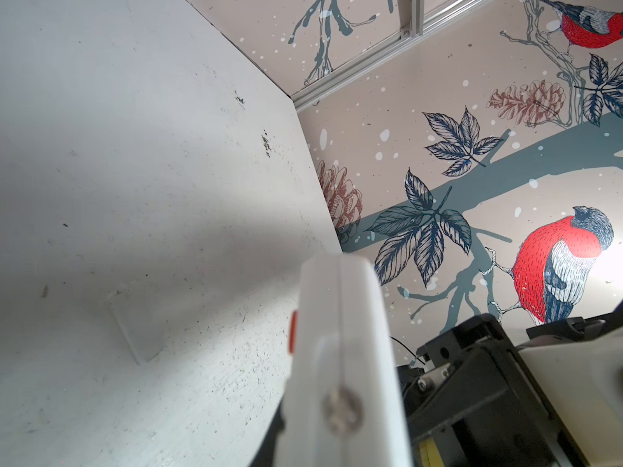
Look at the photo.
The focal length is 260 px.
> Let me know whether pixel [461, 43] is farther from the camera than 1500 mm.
No
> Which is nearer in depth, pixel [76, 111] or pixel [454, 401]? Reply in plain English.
Pixel [454, 401] sits closer.
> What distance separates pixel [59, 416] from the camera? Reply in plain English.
Maybe 176 mm.
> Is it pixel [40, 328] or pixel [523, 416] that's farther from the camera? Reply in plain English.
Pixel [40, 328], I'd say.
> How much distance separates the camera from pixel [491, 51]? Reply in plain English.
Around 669 mm.
